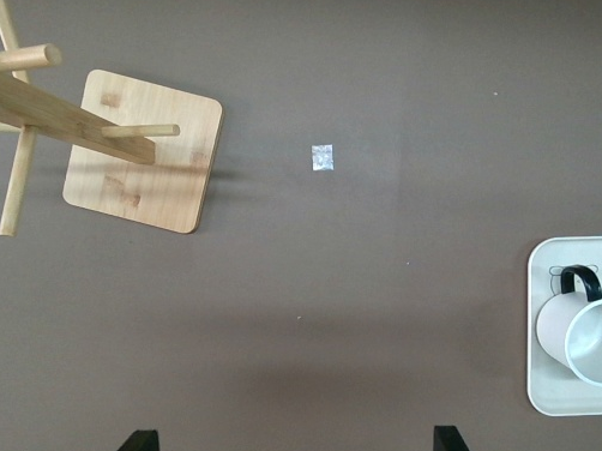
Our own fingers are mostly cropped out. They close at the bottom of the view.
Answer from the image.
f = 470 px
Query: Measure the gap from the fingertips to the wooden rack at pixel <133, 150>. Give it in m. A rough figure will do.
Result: 0.42 m
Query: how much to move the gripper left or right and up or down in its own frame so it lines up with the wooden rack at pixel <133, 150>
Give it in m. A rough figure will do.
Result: left by 0.20 m; up by 0.15 m
